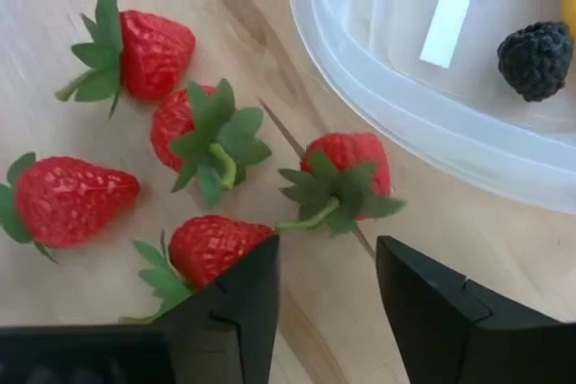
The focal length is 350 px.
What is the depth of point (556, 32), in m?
0.119
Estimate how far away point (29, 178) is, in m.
0.107
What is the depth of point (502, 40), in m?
0.143
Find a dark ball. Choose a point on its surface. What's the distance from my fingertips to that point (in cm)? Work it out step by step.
Where the fingertips would meet: pixel (338, 250), depth ≈ 10.9 cm
Dark ball: pixel (537, 59), depth ≈ 12.1 cm
Ahead = object depth − fingertip depth = 12.1 − 10.9 = 1.2 cm
Right of the fingertips ≈ 7.2 cm
Down from the fingertips ≈ -6.5 cm
Distance = √(ahead² + right² + down²) = √(1.2² + 7.2² + (-6.5)²) = 9.8 cm
